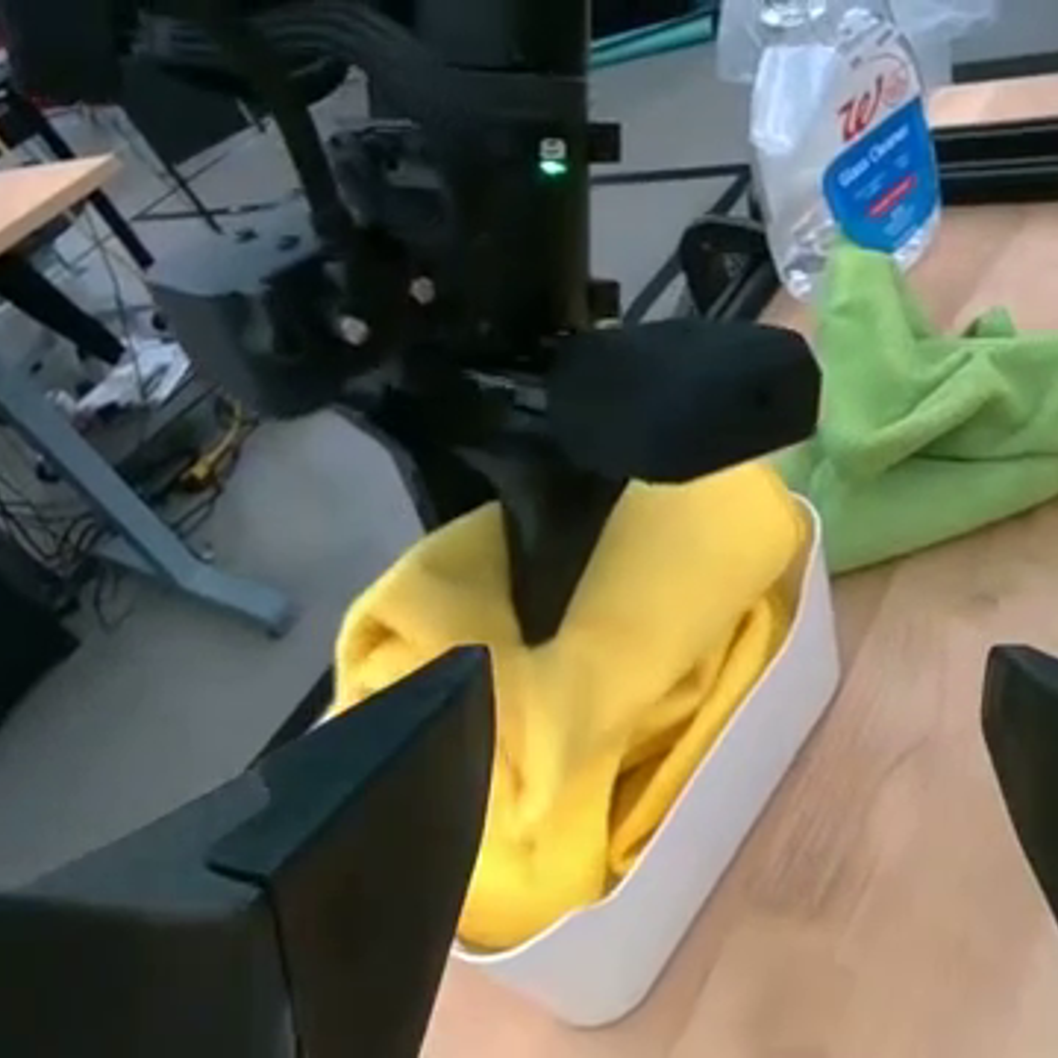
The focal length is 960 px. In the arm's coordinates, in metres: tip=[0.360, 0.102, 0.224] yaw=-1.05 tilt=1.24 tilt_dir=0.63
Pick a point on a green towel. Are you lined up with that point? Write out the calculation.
Green towel: pixel (983, 415)
Spot straight below the gripper: below the image
Gap right in the image ≈ 0.080 m
Gap up in the image ≈ 0.268 m
Image right, in the arm's axes = (cos(yaw), sin(yaw)) = (cos(-1.05), sin(-1.05)) = (0.498, -0.867)
Image up, in the arm's axes = (-sin(yaw), cos(yaw)) = (0.867, 0.498)
Move = gap right * image right + gap up * image up = 0.080 * (0.498, -0.867) + 0.268 * (0.867, 0.498) = (0.272, 0.064) m
Target = tip + move = (0.360, 0.102) + (0.272, 0.064) = (0.632, 0.166) m
Distance to move = sqrt(0.272^2 + 0.064^2) = 0.279 m
Lined up (within 0.02 m)? 0.279 >= 0.02, so no
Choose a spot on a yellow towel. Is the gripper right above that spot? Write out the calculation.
Yellow towel: pixel (618, 695)
Spot straight below the gripper: below the image
Gap right in the image ≈ -0.071 m
Gap up in the image ≈ 0.140 m
Image right, in the arm's axes = (cos(yaw), sin(yaw)) = (cos(-1.05), sin(-1.05)) = (0.498, -0.867)
Image up, in the arm's axes = (-sin(yaw), cos(yaw)) = (0.867, 0.498)
Move = gap right * image right + gap up * image up = -0.071 * (0.498, -0.867) + 0.140 * (0.867, 0.498) = (0.086, 0.131) m
Target = tip + move = (0.360, 0.102) + (0.086, 0.131) = (0.446, 0.233) m
Distance to move = sqrt(0.086^2 + 0.131^2) = 0.157 m
Lined up (within 0.02 m)? 0.157 >= 0.02, so no
